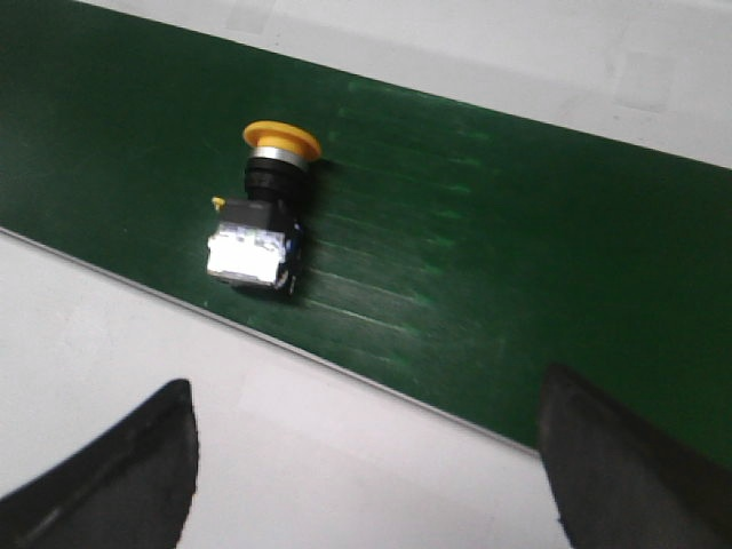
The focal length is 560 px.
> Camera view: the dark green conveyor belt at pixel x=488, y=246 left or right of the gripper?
right
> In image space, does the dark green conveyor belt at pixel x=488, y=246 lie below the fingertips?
no
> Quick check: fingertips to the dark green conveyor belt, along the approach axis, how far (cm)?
15.7 cm
